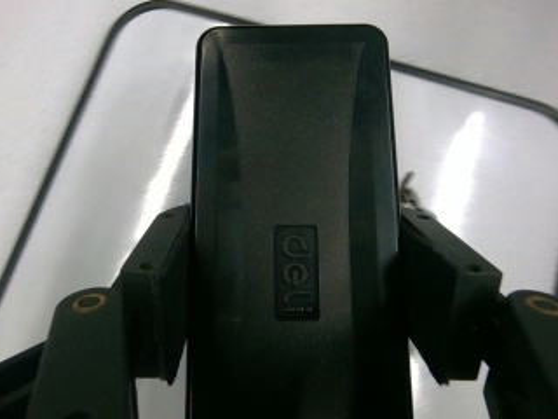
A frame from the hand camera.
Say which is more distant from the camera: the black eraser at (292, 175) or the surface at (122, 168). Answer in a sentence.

Comparing how far the black eraser at (292, 175) and the surface at (122, 168) are from the camera, the farther is the surface at (122, 168).

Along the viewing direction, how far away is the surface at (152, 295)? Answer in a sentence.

Relative to the camera, the surface at (152, 295) sits at a depth of 6.3 centimeters.

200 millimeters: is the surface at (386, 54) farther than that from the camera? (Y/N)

N

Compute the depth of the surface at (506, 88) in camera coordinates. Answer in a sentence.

In camera coordinates, the surface at (506, 88) has a depth of 13.0 centimeters.

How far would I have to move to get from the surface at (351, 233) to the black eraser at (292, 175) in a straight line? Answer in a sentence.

The segment joining the surface at (351, 233) and the black eraser at (292, 175) has a length of 1.8 centimeters.

